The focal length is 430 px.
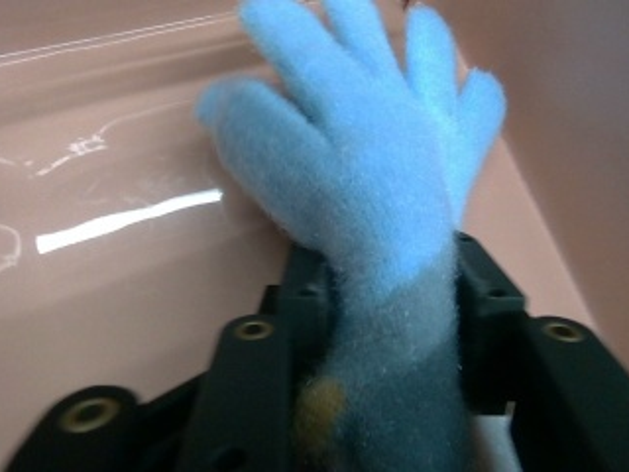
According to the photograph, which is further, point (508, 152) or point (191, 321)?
point (508, 152)

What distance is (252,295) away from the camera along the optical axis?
112 millimetres

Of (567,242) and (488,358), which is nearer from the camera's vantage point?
(488,358)

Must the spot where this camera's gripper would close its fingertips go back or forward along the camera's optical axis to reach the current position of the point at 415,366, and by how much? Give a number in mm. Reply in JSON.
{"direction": "back", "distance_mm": 37}

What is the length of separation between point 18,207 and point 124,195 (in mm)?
26

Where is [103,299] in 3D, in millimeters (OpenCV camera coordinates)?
(-56, 17, 117)

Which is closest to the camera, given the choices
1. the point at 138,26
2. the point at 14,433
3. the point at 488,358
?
the point at 488,358

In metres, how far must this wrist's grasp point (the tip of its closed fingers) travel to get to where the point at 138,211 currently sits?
0.07

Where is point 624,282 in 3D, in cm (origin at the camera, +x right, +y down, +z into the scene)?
(9.7, 1.5, 12.7)

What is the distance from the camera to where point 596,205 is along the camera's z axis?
5.09 inches

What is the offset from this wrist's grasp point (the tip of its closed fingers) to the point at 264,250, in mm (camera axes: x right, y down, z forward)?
(-31, -4, 4)

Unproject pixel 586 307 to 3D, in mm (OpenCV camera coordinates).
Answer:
(93, 25, 139)

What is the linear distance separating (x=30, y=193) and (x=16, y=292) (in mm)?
26

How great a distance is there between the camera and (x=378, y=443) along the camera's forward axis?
73mm

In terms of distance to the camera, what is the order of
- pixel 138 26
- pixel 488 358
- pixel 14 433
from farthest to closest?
pixel 138 26
pixel 14 433
pixel 488 358

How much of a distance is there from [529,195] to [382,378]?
0.341 feet

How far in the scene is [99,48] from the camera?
0.13 metres

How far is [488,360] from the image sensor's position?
0.246ft

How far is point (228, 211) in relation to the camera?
129 millimetres

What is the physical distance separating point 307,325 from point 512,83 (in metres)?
0.12

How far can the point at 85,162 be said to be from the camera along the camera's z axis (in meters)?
0.12

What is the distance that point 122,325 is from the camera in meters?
0.12

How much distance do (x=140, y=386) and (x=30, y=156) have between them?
0.07 meters

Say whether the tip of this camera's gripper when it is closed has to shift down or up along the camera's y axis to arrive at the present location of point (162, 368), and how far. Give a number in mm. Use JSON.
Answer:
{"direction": "down", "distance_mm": 28}

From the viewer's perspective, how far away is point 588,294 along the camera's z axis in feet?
0.45

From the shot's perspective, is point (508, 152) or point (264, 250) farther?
point (508, 152)

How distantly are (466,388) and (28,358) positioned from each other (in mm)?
106
